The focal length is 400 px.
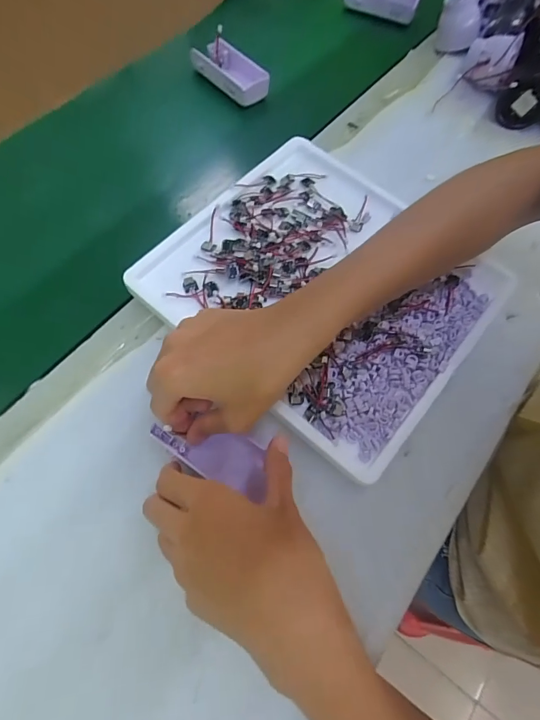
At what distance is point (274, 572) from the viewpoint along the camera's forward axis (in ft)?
0.612

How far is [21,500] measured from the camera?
29.2 centimetres

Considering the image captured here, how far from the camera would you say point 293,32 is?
70.0cm

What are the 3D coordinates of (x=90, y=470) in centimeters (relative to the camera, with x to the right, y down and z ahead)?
(-13.8, 8.5, 30.3)

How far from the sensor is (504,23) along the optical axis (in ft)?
1.599

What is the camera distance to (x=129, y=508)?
0.295 meters

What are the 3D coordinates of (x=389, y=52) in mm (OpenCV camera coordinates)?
(172, -441, 566)

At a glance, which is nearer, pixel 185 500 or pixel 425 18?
pixel 185 500

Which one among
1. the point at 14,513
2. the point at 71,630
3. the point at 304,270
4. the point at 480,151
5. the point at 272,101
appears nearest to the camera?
the point at 71,630

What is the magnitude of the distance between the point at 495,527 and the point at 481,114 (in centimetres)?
48.3

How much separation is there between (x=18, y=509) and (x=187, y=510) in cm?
15.1

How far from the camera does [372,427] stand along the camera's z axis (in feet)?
1.010

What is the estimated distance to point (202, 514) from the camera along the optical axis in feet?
0.733

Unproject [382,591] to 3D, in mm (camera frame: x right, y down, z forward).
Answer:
(80, 165, 281)

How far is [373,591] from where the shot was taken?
0.281 m

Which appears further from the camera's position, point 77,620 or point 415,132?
point 415,132

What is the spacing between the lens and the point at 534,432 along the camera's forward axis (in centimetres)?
34.2

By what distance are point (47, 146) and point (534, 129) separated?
21.64 inches

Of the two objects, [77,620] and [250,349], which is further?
[77,620]

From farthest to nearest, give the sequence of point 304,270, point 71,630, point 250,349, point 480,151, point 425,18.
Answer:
point 425,18 > point 480,151 > point 304,270 > point 71,630 > point 250,349

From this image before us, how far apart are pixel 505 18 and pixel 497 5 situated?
2.17 inches

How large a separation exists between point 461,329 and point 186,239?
0.264 meters

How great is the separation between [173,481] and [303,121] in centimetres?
50.0
